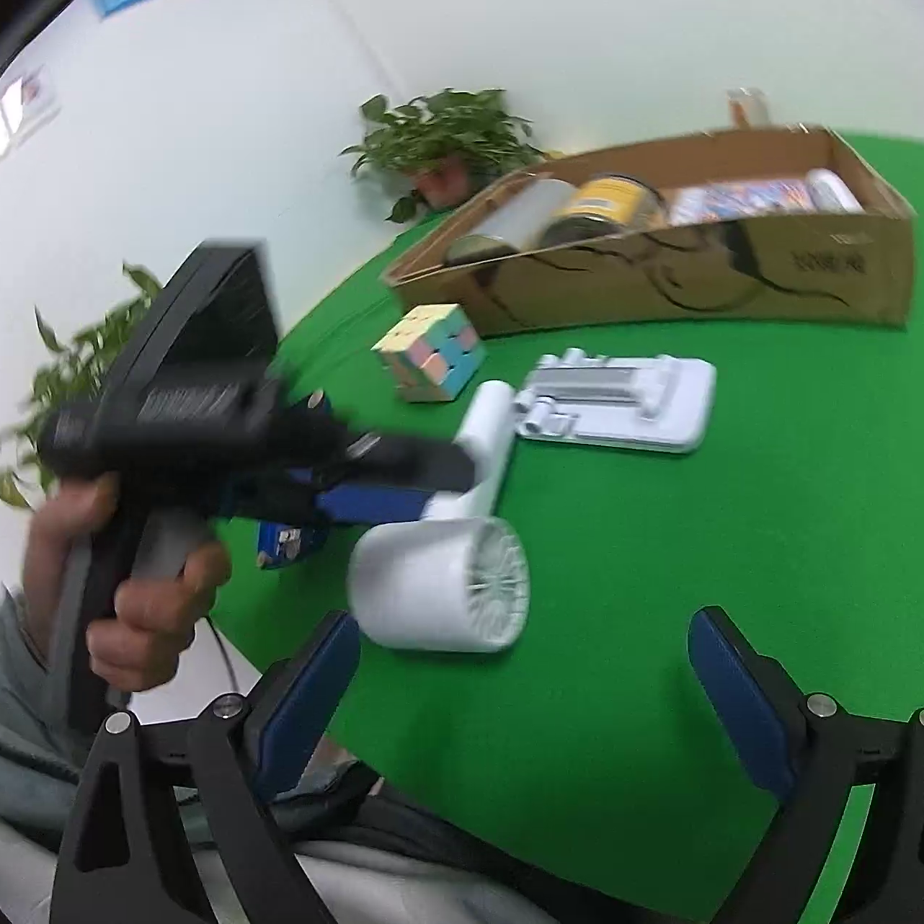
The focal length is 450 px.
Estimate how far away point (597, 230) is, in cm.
24.6
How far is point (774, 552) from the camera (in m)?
0.137
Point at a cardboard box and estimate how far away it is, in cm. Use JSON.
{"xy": [830, 268], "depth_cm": 17.3}
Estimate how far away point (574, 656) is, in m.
0.147
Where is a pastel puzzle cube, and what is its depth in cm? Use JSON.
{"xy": [434, 349], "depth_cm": 28.9}
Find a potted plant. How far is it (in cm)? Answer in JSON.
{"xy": [450, 141], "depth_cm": 78.5}
